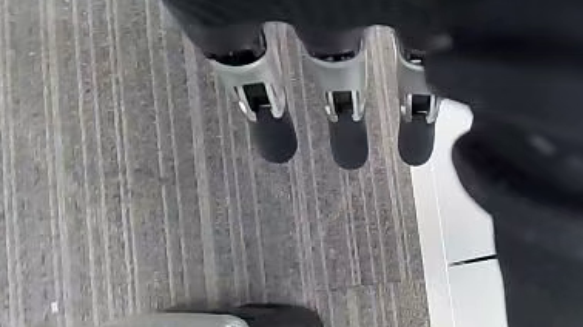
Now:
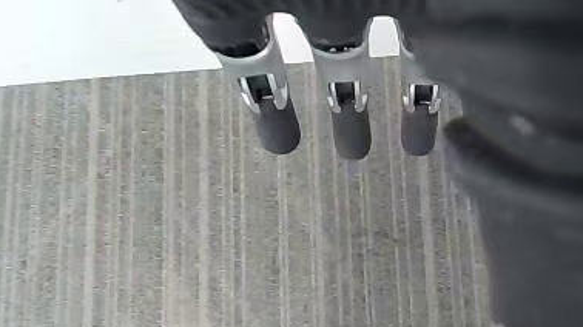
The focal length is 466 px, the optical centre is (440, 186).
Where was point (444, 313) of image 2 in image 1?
[223, 257]
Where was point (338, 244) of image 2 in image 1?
[86, 184]
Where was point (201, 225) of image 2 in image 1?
out of view
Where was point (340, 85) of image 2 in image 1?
on the gripper
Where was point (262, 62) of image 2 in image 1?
on the gripper
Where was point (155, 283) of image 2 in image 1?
out of view
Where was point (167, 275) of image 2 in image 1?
out of view
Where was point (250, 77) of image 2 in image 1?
on the gripper
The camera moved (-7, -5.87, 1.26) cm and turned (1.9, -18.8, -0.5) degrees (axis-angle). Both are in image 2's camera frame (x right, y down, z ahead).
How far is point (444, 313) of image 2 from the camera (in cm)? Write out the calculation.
Match in image 1: (223, 257)
Lens distortion: small
With the camera's turn undone = (223, 257) rotated by (-1.9, 18.8, 0.5) degrees = (388, 265)
Parallax in x = 388 - 444 = -56 px
Pixels from centre = 388 - 440 = -52 px
Depth = (focal length * move right - pixels from centre * move ahead) / parallax = (466 * (-7) - (-52) * 1.26) / (-56) = (-3262 - (-65.52)) / (-56) = -3196.48 / (-56) = 57.1 cm
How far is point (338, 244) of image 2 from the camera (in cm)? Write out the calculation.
Match in image 1: (86, 184)
Lens distortion: small
With the camera's turn undone = (86, 184) rotated by (-1.9, 18.8, 0.5) degrees = (285, 197)
Parallax in x = 285 - 338 = -53 px
Pixels from centre = 285 - 440 = -155 px
Depth = (focal length * move right - pixels from centre * move ahead) / parallax = (466 * (-7) - (-155) * 1.26) / (-53) = (-3262 - (-195.3)) / (-53) = -3066.7 / (-53) = 57.9 cm
